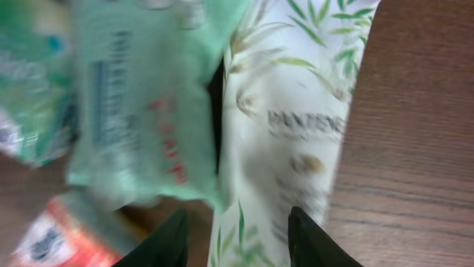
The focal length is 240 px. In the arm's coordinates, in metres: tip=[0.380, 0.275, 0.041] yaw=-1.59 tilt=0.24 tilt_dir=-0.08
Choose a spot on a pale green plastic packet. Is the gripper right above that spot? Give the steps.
Pale green plastic packet: at (152, 44)
Going straight down, the gripper lands at: (233, 195)
Offset right in the picture: about -0.030 m
Offset up in the picture: about 0.066 m
Picture right, in the arm's axes = (cos(yaw), sin(yaw)) = (cos(-1.59), sin(-1.59)) = (-0.019, -1.000)
Picture up, in the arm's axes = (-sin(yaw), cos(yaw)) = (1.000, -0.019)
Move = offset right * picture right + offset up * picture up = -0.030 * (-0.019, -1.000) + 0.066 * (1.000, -0.019) = (0.067, 0.029) m
Goal = tip + move = (0.380, 0.275) + (0.067, 0.029) = (0.447, 0.304) m
Distance to move = sqrt(0.067^2 + 0.029^2) = 0.073 m
Lined up (within 0.02 m)? 0.073 >= 0.02, so no
